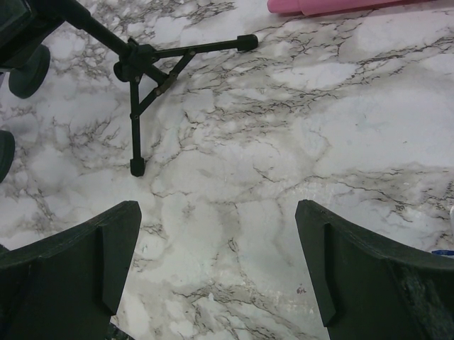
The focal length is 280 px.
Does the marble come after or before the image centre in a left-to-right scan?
after

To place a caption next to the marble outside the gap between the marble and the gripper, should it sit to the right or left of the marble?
right

